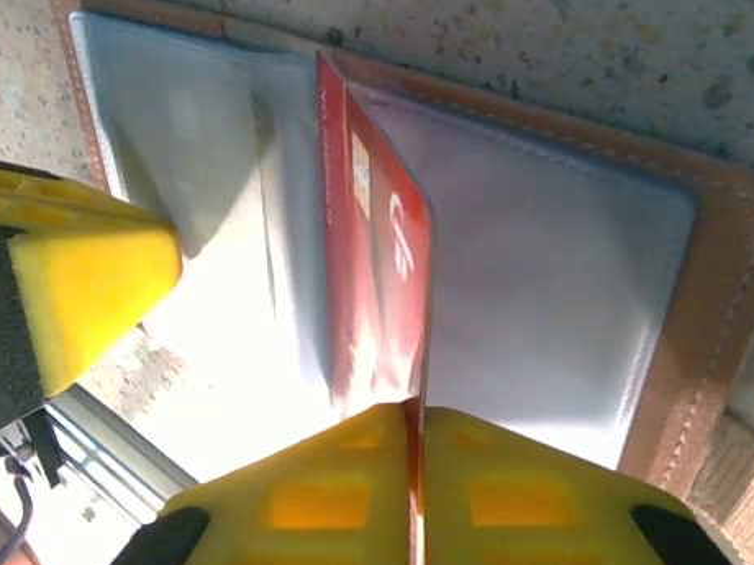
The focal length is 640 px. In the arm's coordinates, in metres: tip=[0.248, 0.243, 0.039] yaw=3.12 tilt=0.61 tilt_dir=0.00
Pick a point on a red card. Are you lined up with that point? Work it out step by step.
Red card: at (377, 212)
Going straight down, the gripper lands at: (489, 356)
Offset right in the picture ≈ -0.016 m
Offset up in the picture ≈ 0.028 m
Picture right, in the arm's axes = (cos(yaw), sin(yaw)) = (cos(3.12), sin(3.12)) = (-1.000, 0.022)
Picture up, in the arm's axes = (-sin(yaw), cos(yaw)) = (-0.022, -1.000)
Move = offset right × picture right + offset up × picture up = -0.016 × (-1.000, 0.022) + 0.028 × (-0.022, -1.000) = (0.015, -0.028) m
New position = tip + move = (0.248, 0.243) + (0.015, -0.028) = (0.263, 0.215) m
Distance to move = √(0.015² + (-0.028)²) = 0.032 m
Lined up (within 0.02 m)? 0.032 ≥ 0.02, so no
